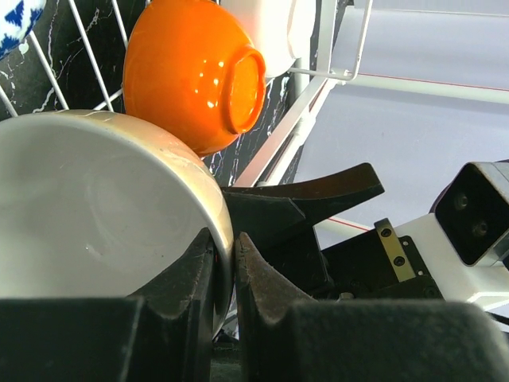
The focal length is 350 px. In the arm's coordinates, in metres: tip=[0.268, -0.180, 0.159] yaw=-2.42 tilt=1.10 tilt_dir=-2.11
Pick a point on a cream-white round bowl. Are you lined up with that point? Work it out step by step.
Cream-white round bowl: at (85, 198)
Going straight down, the gripper lands at: (169, 215)
Gap right in the picture: about -0.015 m
Gap up in the picture: about 0.006 m
Picture right, in the arm's axes = (cos(yaw), sin(yaw)) = (cos(-2.42), sin(-2.42)) = (-0.751, -0.661)
Picture up, in the arm's axes = (-sin(yaw), cos(yaw)) = (0.661, -0.751)
Move = gap right * picture right + gap up * picture up = -0.015 * (-0.751, -0.661) + 0.006 * (0.661, -0.751) = (0.015, 0.005) m
New position = tip + move = (0.268, -0.180) + (0.015, 0.005) = (0.283, -0.175) m
Distance to move = sqrt(0.015^2 + 0.005^2) = 0.016 m
Lined up (within 0.02 m)? 0.016 < 0.02, so yes
